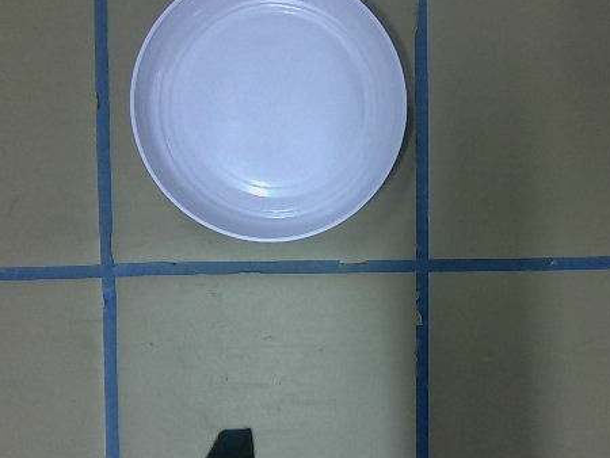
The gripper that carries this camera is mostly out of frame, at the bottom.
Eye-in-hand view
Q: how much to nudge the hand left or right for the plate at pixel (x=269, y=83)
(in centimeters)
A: 11 centimeters left
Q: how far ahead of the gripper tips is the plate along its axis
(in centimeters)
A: 33 centimeters
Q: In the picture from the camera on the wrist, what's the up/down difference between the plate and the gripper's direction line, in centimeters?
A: 12 centimeters up
